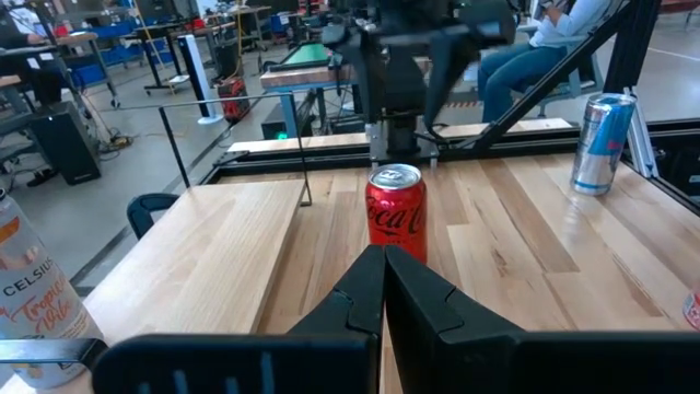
> The slim silver-and-blue canned beverage @ (610, 107) — how long is it (mm)? Return JSON.
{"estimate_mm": 138}
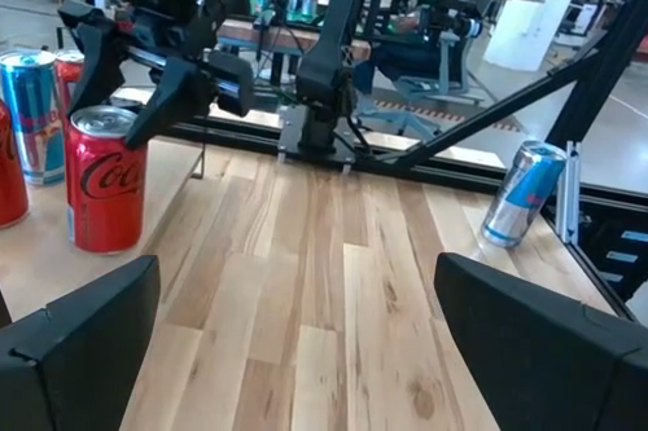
> The silver can @ (533, 177) — how long is it (mm)? Return JSON.
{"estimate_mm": 141}
